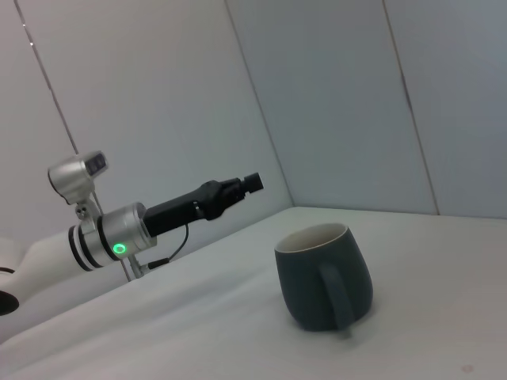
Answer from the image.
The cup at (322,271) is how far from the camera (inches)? 17.9 inches
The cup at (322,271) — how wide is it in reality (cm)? 8.9 centimeters
